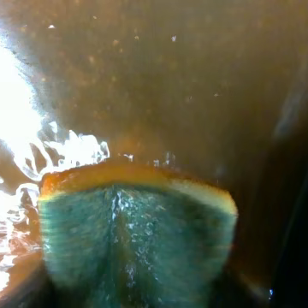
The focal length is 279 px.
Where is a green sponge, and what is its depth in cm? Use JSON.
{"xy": [135, 240], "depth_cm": 9.1}
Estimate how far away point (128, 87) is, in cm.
9.0
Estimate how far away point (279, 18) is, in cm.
8.7
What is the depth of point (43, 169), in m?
0.093
